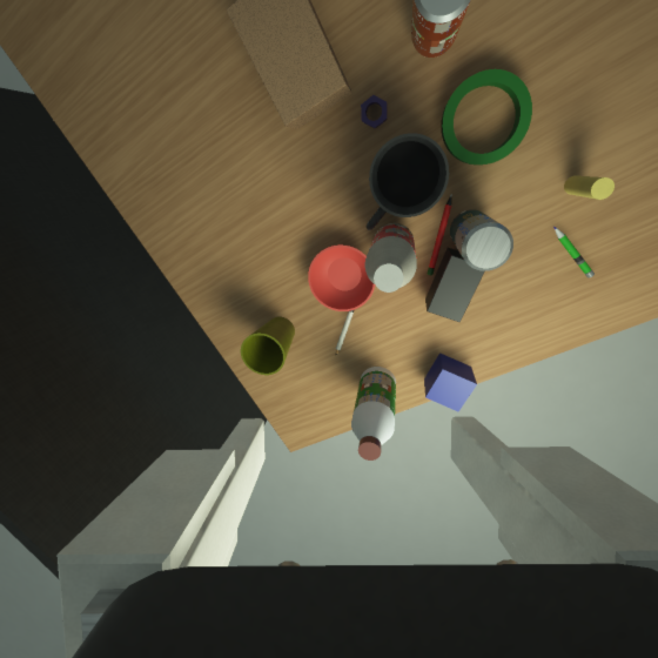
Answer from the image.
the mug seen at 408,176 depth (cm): 51.8
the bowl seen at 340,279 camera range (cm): 59.2
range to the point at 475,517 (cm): 155.6
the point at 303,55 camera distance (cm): 44.0
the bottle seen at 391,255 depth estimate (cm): 40.9
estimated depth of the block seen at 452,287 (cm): 51.5
